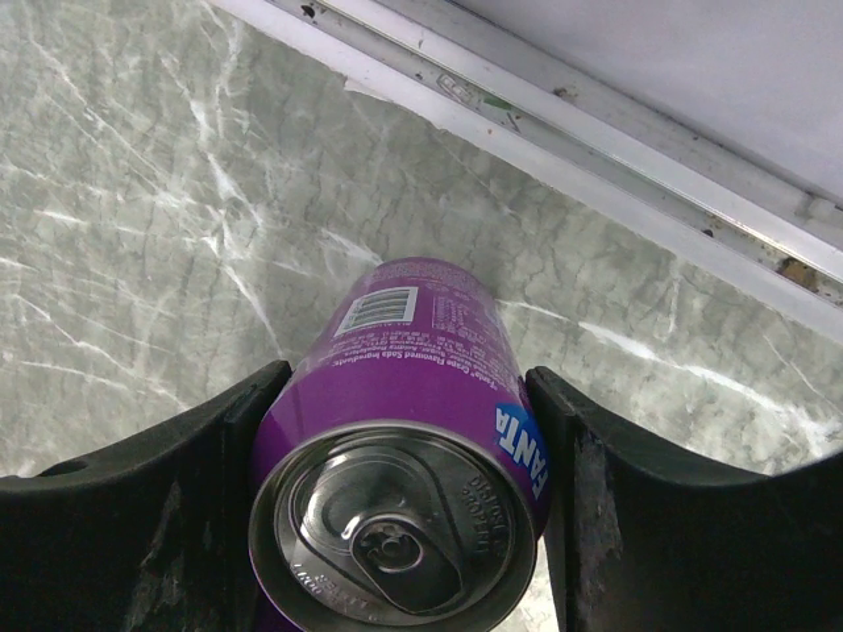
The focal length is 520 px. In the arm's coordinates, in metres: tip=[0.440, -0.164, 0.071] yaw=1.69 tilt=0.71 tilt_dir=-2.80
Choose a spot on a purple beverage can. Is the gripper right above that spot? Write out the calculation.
Purple beverage can: pixel (399, 454)
Where the gripper would land: (420, 370)
Offset right in the image ≈ 0.008 m (as if seen from straight overhead; perspective puts the point's pixel left of the landing spot)
Offset up in the image ≈ 0.003 m
Image right, in the arm's axes = (cos(yaw), sin(yaw)) = (cos(1.69), sin(1.69)) = (-0.119, 0.993)
Image up, in the arm's axes = (-sin(yaw), cos(yaw)) = (-0.993, -0.119)
Move = offset right × image right + offset up × image up = 0.008 × (-0.119, 0.993) + 0.003 × (-0.993, -0.119) = (-0.004, 0.008) m
Goal = tip + move = (0.440, -0.164) + (-0.004, 0.008) = (0.436, -0.156) m
Distance to move = √((-0.004)² + 0.008²) = 0.009 m
Lined up (within 0.02 m)? 0.009 < 0.02, so yes
